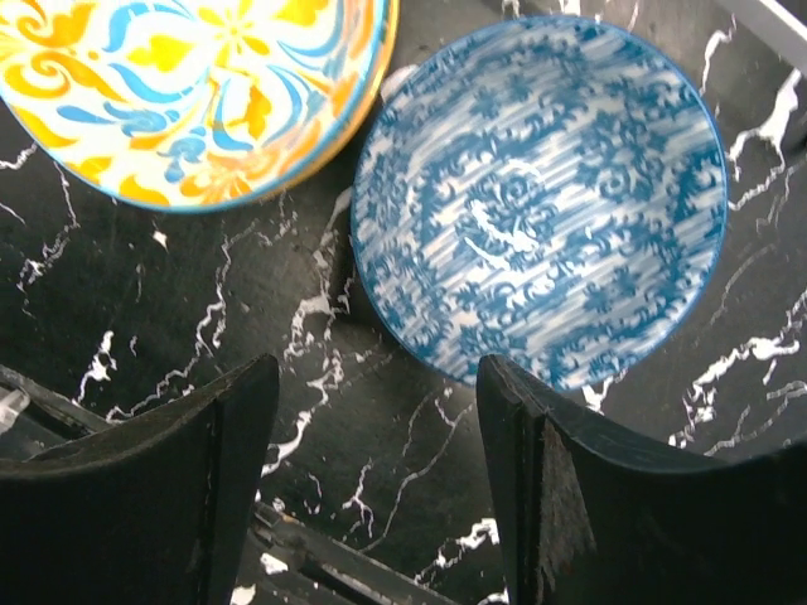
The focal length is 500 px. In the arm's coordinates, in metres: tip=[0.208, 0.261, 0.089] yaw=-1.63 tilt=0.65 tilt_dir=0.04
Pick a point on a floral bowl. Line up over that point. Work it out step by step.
Floral bowl: at (183, 106)
Going straight down, the gripper lands at: (394, 306)
Gap right in the picture: about -0.074 m
Gap up in the picture: about 0.080 m
Picture right, in the arm's axes = (cos(yaw), sin(yaw)) = (cos(-1.63), sin(-1.63)) = (-0.059, -0.998)
Picture up, in the arm's axes = (-sin(yaw), cos(yaw)) = (0.998, -0.059)
Move = gap right * picture right + gap up * picture up = -0.074 * (-0.059, -0.998) + 0.080 * (0.998, -0.059) = (0.084, 0.069) m
Goal = tip + move = (0.208, 0.261) + (0.084, 0.069) = (0.292, 0.330) m
Distance to move = sqrt(0.084^2 + 0.069^2) = 0.109 m
Already lined up (within 0.02 m)? 0.109 >= 0.02, so no
